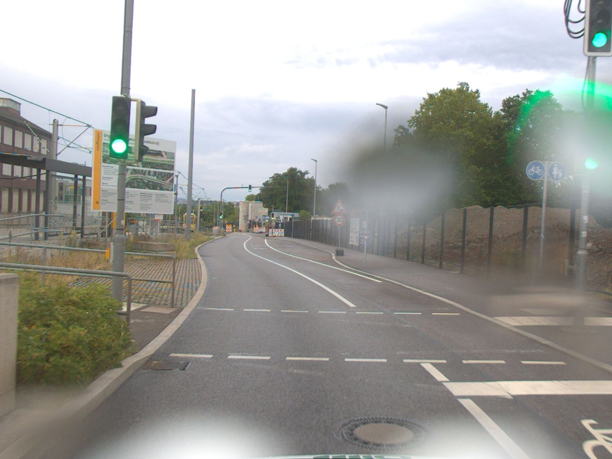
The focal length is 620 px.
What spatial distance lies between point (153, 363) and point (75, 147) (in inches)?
1335

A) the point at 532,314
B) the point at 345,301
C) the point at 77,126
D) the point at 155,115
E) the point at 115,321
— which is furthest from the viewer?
the point at 77,126

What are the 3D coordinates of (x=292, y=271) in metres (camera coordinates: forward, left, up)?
(20.67, 0.43, -1.35)

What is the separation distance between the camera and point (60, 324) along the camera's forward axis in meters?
5.40

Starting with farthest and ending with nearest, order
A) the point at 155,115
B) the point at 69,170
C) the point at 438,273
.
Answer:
the point at 69,170, the point at 438,273, the point at 155,115

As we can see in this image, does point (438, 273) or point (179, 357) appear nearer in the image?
point (179, 357)

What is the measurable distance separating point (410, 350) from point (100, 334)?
3714mm

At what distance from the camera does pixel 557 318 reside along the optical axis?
1015 centimetres

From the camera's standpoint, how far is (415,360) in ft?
23.4

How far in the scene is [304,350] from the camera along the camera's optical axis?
7694 mm

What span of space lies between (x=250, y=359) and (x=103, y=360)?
1753 mm

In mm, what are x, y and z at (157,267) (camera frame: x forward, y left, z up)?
(20536, 4894, -1188)

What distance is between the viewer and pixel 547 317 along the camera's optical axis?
10.2m

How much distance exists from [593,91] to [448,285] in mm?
7468

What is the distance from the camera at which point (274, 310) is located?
444 inches

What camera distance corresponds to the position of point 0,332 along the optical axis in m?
4.44

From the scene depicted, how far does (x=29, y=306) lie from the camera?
204 inches

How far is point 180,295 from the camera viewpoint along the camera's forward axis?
43.2ft

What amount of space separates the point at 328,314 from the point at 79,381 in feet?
19.7

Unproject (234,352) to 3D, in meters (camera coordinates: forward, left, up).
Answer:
(7.59, 0.88, -1.43)

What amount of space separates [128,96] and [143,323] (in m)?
3.21

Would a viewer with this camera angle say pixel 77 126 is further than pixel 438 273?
Yes

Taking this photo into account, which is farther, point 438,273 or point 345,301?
point 438,273
